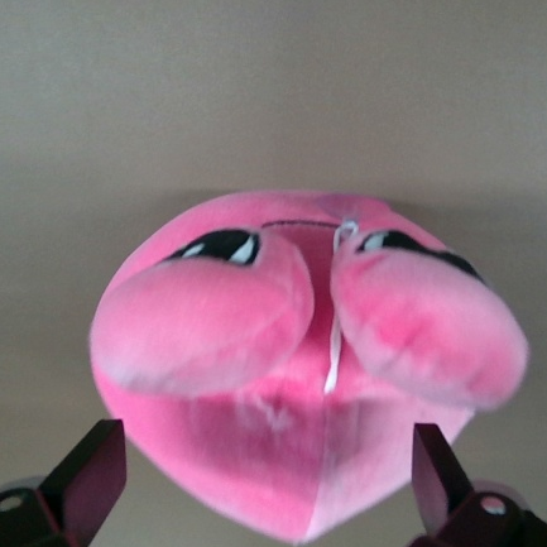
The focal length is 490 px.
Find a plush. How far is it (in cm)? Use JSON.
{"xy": [276, 337], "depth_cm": 15.0}
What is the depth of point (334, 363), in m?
0.192
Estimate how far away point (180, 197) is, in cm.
27.9
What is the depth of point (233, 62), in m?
0.261
